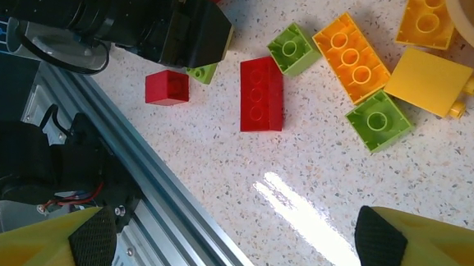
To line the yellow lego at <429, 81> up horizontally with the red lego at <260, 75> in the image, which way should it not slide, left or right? Right.
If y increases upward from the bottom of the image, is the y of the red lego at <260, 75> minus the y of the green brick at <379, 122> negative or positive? Positive.
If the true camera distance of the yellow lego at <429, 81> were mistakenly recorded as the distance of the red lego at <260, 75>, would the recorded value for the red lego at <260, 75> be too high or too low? Too low.
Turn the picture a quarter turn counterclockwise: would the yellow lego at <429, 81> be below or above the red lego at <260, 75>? Above.
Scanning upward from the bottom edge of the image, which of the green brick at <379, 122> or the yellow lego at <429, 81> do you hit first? The green brick.
